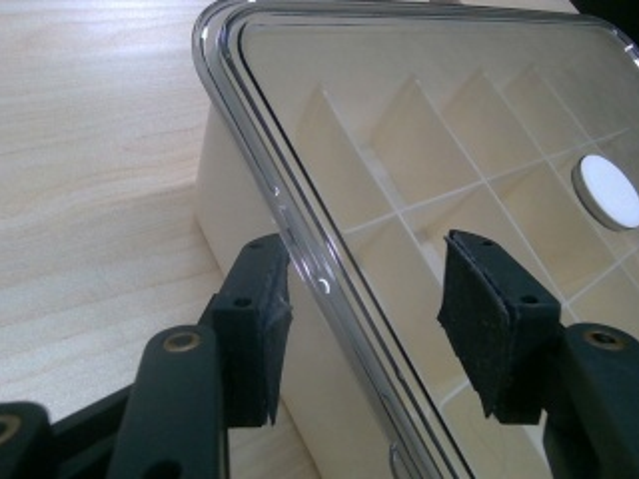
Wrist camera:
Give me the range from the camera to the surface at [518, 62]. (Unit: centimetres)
about 25.8cm
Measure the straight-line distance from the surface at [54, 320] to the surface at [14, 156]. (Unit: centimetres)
about 6.7cm
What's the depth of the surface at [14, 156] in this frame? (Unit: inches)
about 6.4in
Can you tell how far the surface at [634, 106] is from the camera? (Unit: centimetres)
about 27.0cm
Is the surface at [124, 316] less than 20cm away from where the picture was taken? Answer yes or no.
yes
